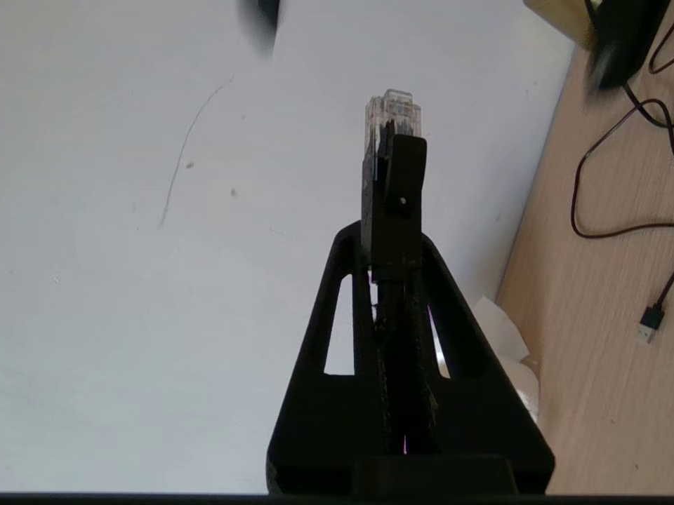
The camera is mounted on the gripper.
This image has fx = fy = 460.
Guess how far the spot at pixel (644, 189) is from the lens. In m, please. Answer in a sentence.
The range from the camera to the spot at pixel (644, 189) is 0.409 meters.
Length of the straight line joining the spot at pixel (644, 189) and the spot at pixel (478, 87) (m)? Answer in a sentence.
The distance separating the spot at pixel (644, 189) and the spot at pixel (478, 87) is roughly 0.218 meters.
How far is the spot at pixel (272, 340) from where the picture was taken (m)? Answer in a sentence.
The camera's distance to the spot at pixel (272, 340) comes out to 0.456 meters.
